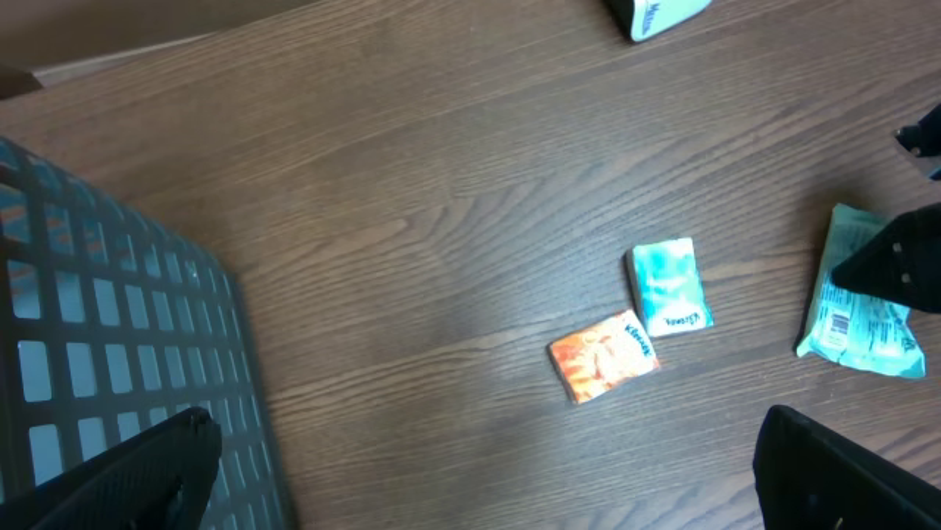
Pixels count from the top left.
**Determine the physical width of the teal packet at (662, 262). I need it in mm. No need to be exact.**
Best guess: 50 mm.

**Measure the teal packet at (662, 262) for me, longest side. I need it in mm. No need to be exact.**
72 mm end to end.

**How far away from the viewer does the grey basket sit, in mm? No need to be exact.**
It's 254 mm away.

